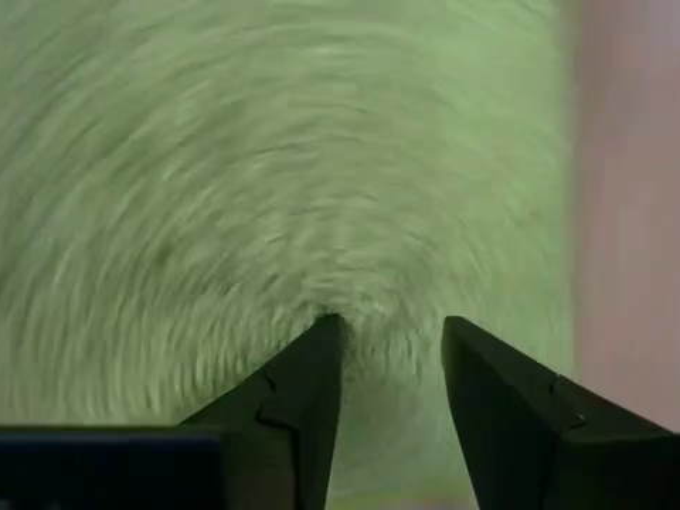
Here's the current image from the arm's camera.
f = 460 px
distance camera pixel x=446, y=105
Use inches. 4.5 in
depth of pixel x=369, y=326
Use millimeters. 110 mm
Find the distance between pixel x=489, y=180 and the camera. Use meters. 0.120 m
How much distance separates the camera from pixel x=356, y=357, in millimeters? 109 mm
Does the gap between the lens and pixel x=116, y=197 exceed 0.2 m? Nope
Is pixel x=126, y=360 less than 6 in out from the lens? Yep
